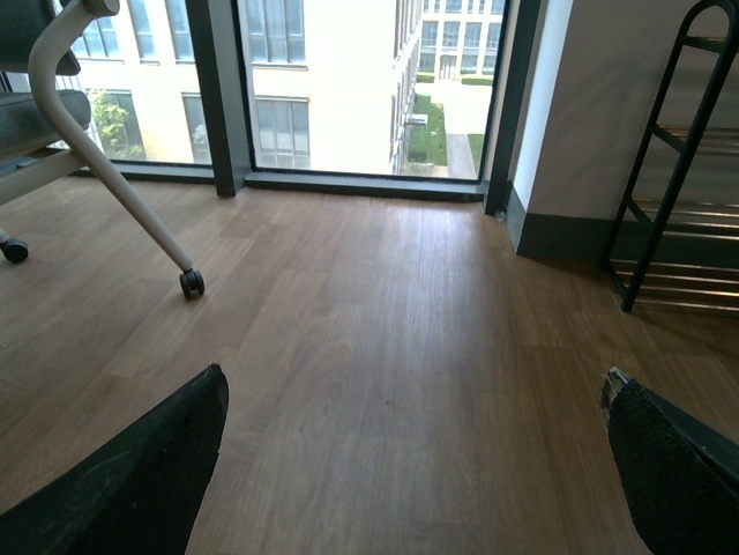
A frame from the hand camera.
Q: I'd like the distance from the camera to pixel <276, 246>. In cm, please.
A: Estimated at 116.8 cm.
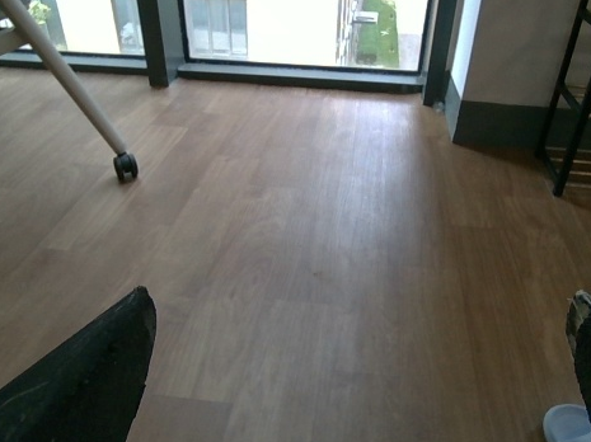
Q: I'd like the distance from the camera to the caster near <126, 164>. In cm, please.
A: Estimated at 107.5 cm.
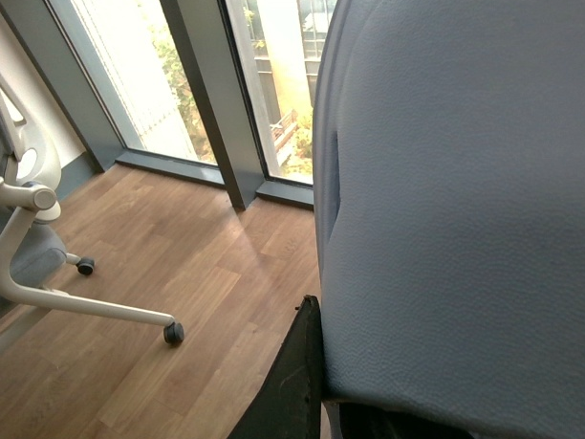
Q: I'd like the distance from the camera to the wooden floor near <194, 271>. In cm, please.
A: Estimated at 113.4 cm.
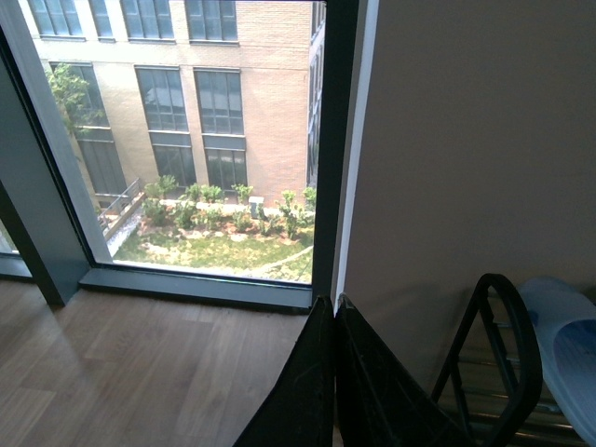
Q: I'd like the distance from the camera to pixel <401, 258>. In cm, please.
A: Estimated at 52.6 cm.
